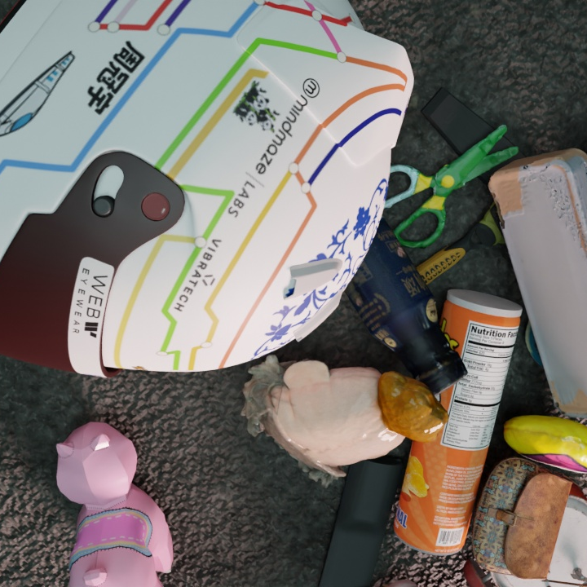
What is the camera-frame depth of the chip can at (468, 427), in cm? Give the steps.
Opposite edges: (486, 293), (423, 551)
True size parallel to the image plane ≈ 22.0 cm
Size in pixels = sqrt((486 - 423)^2 + (551 - 293)^2) = 266 px
Focal length ≈ 750 px
Distance = focal length * true size / size in pixels = 750 * 22.0 / 266 = 62.0 cm
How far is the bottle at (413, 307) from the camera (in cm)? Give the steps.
Opposite edges: (367, 252), (451, 386)
True size parallel to the image plane ≈ 12.0 cm
Size in pixels = sqrt((451 - 367)^2 + (386 - 252)^2) = 158 px
Distance = focal length * true size / size in pixels = 750 * 12.0 / 158 = 57.0 cm
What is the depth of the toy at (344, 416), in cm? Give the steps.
Opposite edges: (242, 391), (448, 419)
True size parallel to the image plane ≈ 15.8 cm
Size in pixels = sqrt((448 - 242)^2 + (419 - 391)^2) = 208 px
Distance = focal length * true size / size in pixels = 750 * 15.8 / 208 = 57.0 cm
